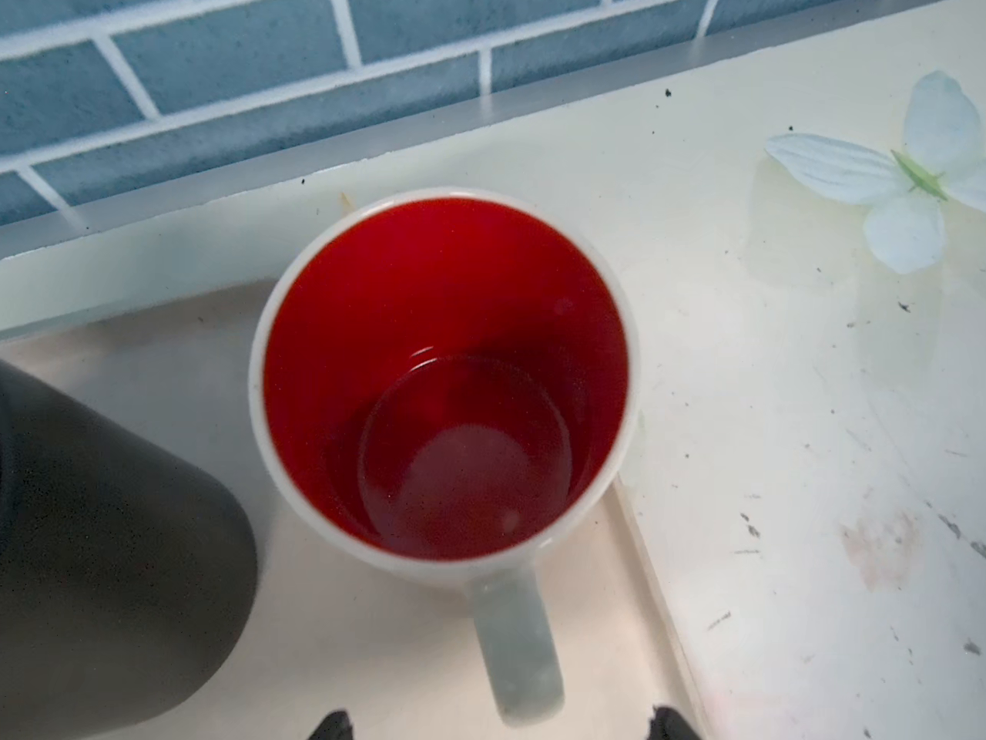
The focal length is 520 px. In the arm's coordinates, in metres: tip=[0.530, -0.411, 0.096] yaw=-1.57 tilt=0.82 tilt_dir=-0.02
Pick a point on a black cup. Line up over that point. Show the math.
Black cup: pixel (16, 568)
Spot straight below the gripper: (486, 692)
Error right in the picture ≈ -0.081 m
Error up in the picture ≈ 0.026 m
Picture right, in the arm's axes = (cos(yaw), sin(yaw)) = (cos(-1.57), sin(-1.57)) = (0.001, -1.000)
Picture up, in the arm's axes = (-sin(yaw), cos(yaw)) = (1.000, 0.001)
Move = error right × picture right + error up × picture up = -0.081 × (0.001, -1.000) + 0.026 × (1.000, 0.001) = (0.026, 0.081) m
New position = tip + move = (0.530, -0.411) + (0.026, 0.081) = (0.556, -0.330) m
Distance to move = √(0.026² + 0.081²) = 0.085 m
Lined up already (within 0.02 m)? 0.085 ≥ 0.02, so no
